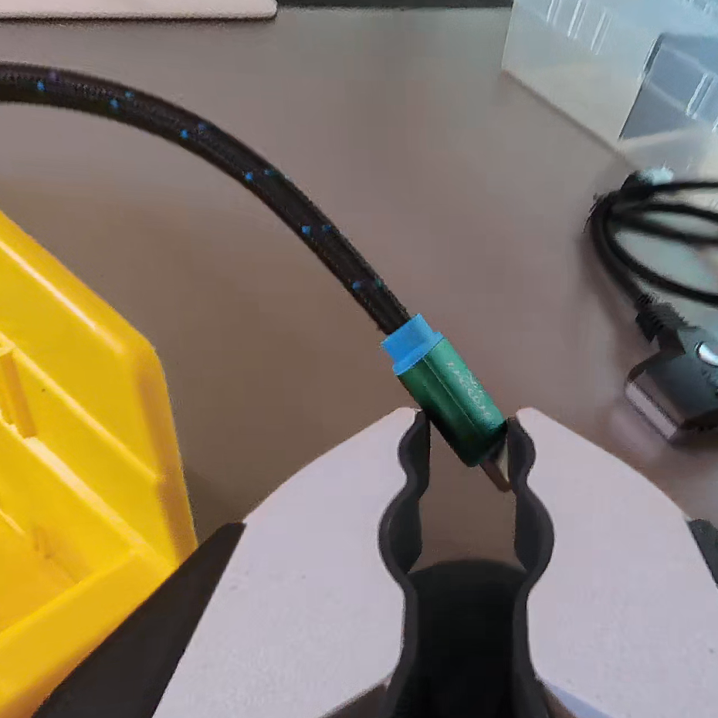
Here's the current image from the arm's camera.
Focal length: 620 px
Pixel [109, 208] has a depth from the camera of 32 cm.
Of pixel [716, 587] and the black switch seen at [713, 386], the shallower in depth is pixel [716, 587].
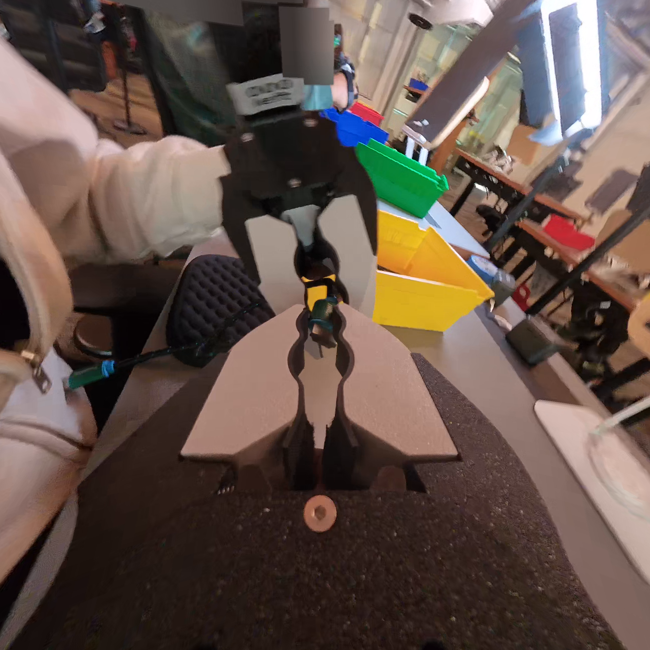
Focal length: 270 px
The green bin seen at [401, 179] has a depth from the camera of 77 cm.
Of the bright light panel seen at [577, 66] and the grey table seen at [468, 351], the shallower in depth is the grey table.
